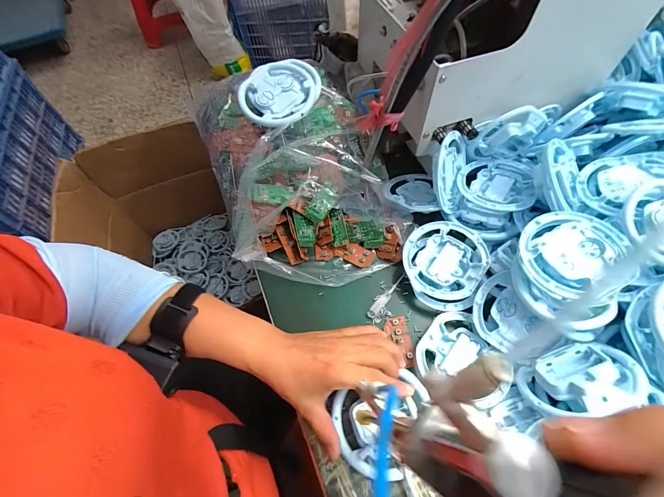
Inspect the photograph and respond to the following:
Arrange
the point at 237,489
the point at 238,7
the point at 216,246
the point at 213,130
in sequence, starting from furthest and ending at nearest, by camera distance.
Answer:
the point at 238,7
the point at 216,246
the point at 213,130
the point at 237,489

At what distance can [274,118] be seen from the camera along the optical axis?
430mm

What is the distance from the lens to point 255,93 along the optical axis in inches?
17.33

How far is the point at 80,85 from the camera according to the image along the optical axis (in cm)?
181.9

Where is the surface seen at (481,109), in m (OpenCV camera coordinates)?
(0.195, -0.181, 0.423)

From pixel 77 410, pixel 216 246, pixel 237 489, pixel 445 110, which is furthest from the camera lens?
pixel 216 246

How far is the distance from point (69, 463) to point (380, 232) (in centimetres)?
38.0

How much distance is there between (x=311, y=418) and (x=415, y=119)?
0.383 metres

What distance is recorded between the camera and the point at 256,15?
5.107 feet

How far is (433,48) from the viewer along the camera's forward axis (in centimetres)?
23.9

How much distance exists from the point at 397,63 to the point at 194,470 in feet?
1.155

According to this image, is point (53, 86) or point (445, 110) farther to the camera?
point (53, 86)

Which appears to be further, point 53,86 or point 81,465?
point 53,86

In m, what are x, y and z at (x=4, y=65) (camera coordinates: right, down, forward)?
(-1.225, -0.683, 1.212)

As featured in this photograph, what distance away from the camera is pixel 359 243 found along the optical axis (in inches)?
18.25

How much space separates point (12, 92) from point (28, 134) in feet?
0.501

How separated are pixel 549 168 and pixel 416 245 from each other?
0.177 meters

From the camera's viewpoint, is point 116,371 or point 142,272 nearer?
point 116,371

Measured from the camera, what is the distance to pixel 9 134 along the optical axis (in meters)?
1.175

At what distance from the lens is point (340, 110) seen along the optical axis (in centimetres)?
47.5

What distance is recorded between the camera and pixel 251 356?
12.41 inches

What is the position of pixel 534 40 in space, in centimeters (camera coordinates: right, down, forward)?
(22.4, -23.0, 35.8)

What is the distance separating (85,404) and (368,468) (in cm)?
25.0
